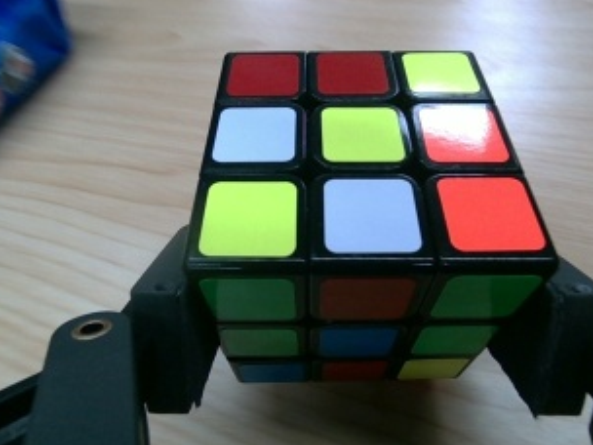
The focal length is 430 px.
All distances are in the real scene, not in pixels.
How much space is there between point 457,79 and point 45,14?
212mm

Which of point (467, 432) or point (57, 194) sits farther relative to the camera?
point (57, 194)

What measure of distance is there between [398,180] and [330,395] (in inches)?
2.92

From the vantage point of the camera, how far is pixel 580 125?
16.3cm

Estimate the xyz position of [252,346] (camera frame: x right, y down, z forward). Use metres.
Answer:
(-0.008, 0.022, 0.075)

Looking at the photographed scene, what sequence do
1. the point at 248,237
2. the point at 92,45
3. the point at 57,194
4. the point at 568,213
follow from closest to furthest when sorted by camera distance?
the point at 248,237 → the point at 568,213 → the point at 57,194 → the point at 92,45

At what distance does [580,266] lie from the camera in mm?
128

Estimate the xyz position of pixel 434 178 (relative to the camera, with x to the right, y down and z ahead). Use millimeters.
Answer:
(21, -7, 63)

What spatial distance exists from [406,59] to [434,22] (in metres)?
0.164

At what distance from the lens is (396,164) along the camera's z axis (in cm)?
6.5

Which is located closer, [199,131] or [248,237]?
[248,237]

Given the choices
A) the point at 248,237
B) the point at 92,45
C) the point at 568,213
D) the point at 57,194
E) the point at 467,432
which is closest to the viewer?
the point at 248,237

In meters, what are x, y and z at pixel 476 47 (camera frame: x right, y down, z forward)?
(0.088, -0.085, 0.201)

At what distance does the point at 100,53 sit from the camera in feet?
0.769

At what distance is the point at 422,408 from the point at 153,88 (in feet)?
0.600

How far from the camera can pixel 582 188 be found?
0.477 ft

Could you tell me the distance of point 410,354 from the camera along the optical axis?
0.258 feet

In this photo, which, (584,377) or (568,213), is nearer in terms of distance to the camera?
(584,377)

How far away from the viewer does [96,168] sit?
179mm

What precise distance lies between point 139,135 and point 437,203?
6.34 inches

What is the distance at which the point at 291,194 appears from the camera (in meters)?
0.062

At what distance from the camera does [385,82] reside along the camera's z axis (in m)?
0.076
